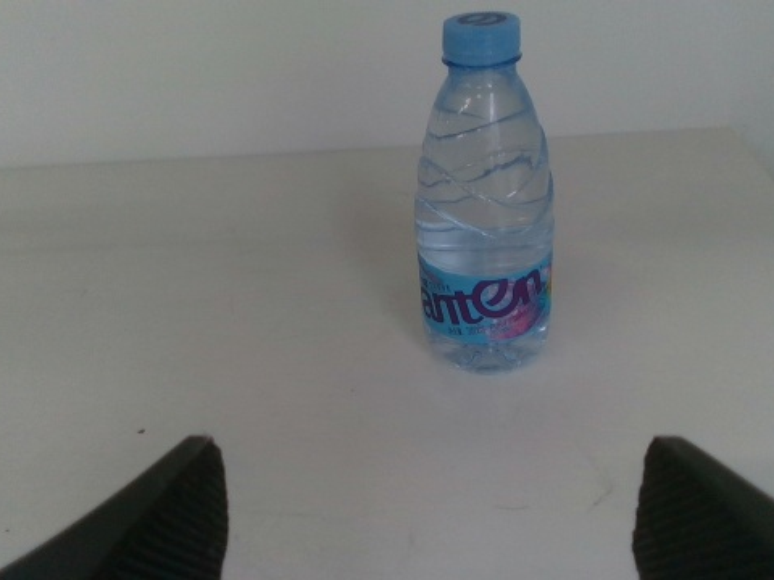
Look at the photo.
Q1. How far does the hand have to reach forward to get level with the bottle?
A1. About 20.3 centimetres.

Q2. Tell me whether the bottle is left or right of the end effector.
A2. Right.

Q3. wrist cam says up or down from the gripper's centerline for the bottle?
A3. Up.

Q4. What lateral offset separates the blue cap from the gripper's fingertips?
A4. Right by 2.5 centimetres.

Q5. what depth is the blue cap at
A5. About 28.1 centimetres.

Q6. how about the blue cap, up or down from the gripper's centerline in the gripper cam?
A6. Up.

